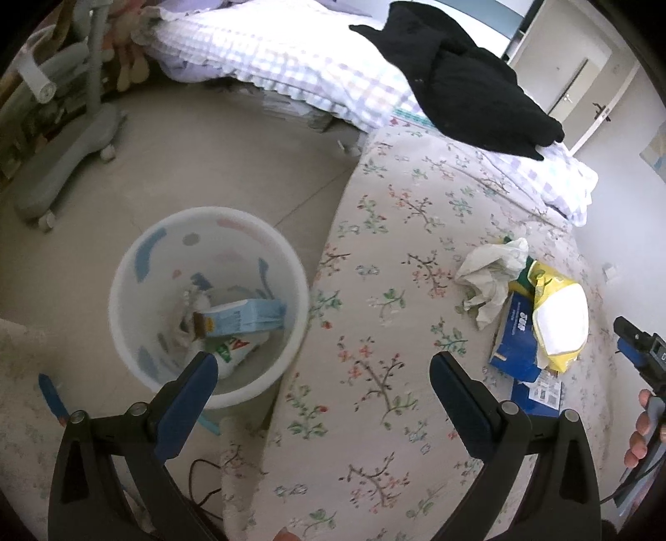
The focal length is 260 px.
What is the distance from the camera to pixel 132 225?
1.628ft

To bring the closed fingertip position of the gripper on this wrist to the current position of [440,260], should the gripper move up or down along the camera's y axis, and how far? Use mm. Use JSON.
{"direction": "up", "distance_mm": 56}

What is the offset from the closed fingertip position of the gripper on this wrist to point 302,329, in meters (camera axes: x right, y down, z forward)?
(-0.019, 0.004, 0.073)

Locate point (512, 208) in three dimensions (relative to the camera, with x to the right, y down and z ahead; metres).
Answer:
(0.314, -0.121, 0.334)

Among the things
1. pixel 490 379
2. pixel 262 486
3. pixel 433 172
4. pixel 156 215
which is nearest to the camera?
pixel 262 486

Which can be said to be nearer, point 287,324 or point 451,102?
point 287,324

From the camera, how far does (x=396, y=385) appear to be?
18.5 cm

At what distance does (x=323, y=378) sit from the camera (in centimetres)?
18.1

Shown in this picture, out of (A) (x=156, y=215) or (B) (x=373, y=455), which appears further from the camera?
(A) (x=156, y=215)

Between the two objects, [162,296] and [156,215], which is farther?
[156,215]

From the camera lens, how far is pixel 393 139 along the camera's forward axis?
1.021ft

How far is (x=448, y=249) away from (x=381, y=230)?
0.265 ft

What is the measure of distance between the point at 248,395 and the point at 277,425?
0.105 feet

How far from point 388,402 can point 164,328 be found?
0.812ft

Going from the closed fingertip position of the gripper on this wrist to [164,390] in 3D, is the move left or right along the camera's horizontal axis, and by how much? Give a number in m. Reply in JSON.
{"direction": "left", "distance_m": 0.054}

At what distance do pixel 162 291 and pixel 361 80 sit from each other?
1.639 feet

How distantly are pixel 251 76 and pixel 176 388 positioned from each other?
0.748 m

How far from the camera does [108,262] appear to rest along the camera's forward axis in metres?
0.444

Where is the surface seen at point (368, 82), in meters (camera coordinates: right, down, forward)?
(0.083, -0.387, 0.384)

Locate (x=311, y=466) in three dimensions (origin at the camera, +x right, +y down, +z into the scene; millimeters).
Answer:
(-11, 133, 148)

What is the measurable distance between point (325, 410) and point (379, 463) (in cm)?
6.2

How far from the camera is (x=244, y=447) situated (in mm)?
239

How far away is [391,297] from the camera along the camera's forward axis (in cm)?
21.9

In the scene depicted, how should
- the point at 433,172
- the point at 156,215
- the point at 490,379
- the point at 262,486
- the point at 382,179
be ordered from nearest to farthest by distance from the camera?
the point at 262,486, the point at 490,379, the point at 382,179, the point at 433,172, the point at 156,215

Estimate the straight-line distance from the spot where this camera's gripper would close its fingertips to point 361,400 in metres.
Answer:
0.076

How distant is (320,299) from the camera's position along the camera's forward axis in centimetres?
21.2

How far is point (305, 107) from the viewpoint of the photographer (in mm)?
716
